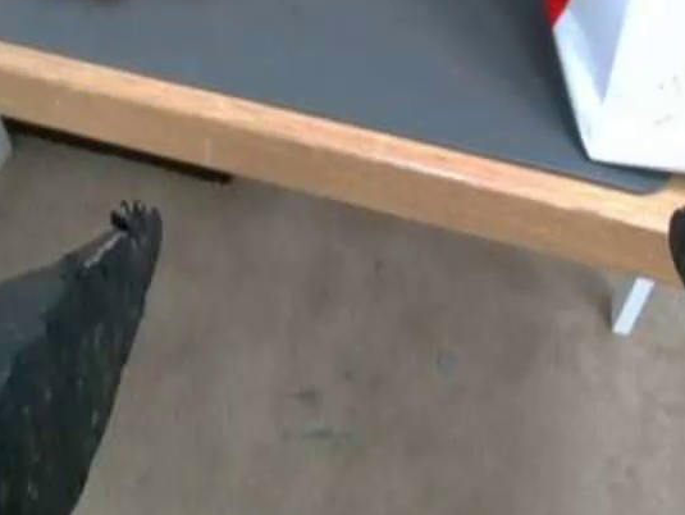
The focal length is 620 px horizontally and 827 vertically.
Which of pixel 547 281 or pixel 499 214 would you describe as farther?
pixel 547 281

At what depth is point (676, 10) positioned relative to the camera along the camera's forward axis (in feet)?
0.691

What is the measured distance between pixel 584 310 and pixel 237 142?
1.088m

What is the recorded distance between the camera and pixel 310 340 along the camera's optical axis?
1147mm

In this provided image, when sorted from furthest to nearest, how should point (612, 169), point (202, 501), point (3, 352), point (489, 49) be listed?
point (202, 501), point (489, 49), point (612, 169), point (3, 352)

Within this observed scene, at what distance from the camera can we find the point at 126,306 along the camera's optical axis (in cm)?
10.8

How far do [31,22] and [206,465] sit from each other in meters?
0.803

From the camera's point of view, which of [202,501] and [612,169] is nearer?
[612,169]

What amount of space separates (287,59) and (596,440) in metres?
0.959

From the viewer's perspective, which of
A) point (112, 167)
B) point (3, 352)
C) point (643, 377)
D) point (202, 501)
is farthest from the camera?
point (112, 167)

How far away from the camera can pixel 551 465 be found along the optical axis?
1041mm

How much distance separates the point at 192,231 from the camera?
126.3 centimetres

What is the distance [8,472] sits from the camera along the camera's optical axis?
78mm

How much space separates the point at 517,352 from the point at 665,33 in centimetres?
97.8

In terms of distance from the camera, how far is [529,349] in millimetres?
1160

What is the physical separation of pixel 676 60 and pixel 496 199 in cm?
7.5

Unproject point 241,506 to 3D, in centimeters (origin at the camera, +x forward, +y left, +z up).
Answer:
(98.6, 15.6, -28.9)

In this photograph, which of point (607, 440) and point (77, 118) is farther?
point (607, 440)

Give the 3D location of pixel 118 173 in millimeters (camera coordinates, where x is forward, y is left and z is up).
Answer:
(1340, 472, 133)

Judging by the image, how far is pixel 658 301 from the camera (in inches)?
48.53

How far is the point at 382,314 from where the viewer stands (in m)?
1.180

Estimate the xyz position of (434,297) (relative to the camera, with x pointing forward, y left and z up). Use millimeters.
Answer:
(1208, -178, -58)

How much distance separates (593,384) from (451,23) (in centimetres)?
95.6
